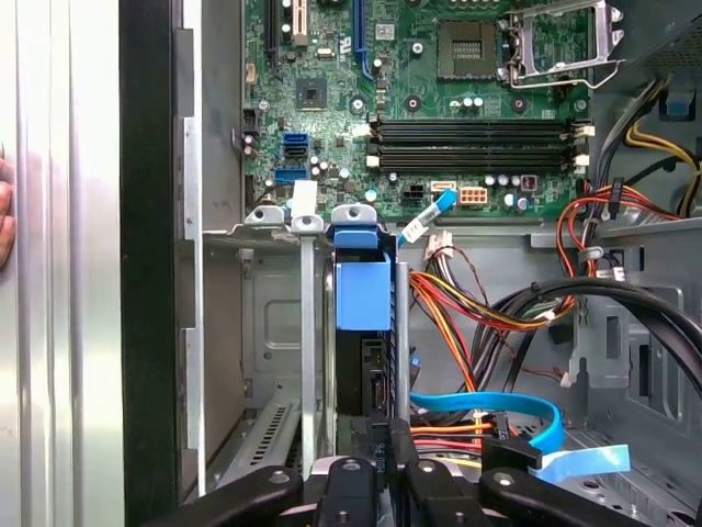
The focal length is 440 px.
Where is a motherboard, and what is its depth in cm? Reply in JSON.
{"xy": [384, 101], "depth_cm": 30.8}
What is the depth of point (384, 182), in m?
0.307
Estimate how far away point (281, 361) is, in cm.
32.4
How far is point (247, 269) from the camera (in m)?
0.324
